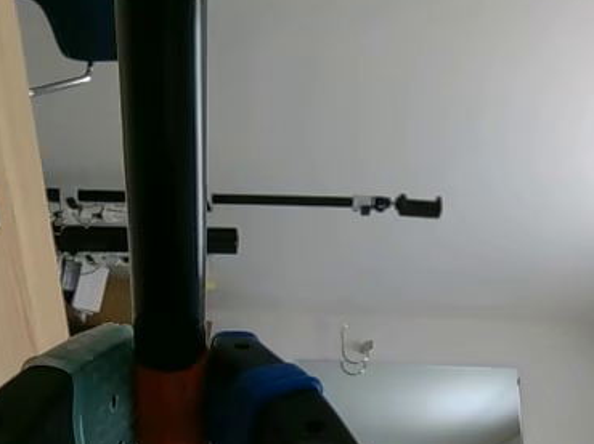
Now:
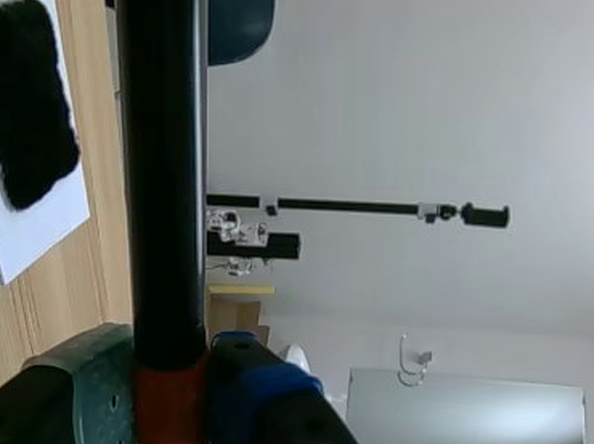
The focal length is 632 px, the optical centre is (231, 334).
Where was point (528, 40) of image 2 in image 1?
[452, 31]
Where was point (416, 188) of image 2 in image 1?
[349, 179]
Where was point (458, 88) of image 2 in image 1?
[386, 79]
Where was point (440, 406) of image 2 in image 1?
[382, 393]
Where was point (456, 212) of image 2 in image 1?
[390, 203]
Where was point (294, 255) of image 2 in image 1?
[232, 250]
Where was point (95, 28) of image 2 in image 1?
[3, 18]
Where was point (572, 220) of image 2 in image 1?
[500, 207]
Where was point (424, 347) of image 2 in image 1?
[365, 336]
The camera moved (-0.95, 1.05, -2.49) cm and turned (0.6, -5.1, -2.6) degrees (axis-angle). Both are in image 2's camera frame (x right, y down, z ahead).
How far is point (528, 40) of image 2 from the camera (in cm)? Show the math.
Same point in image 1: (452, 31)
Lens distortion: small
Without the rotation = (452, 31) rotated by (-0.6, 5.1, 2.6) degrees = (530, 40)
Shift in x = 530 - 528 = 2 px, too small to triangulate
Depth: about 137.3 cm
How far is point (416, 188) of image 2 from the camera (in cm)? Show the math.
Same point in image 1: (349, 179)
Lens distortion: small
Without the rotation = (349, 179) rotated by (-0.6, 5.1, 2.6) degrees = (415, 190)
Shift in y = 190 - 188 = 2 px, too small to triangulate
Depth: about 192.1 cm
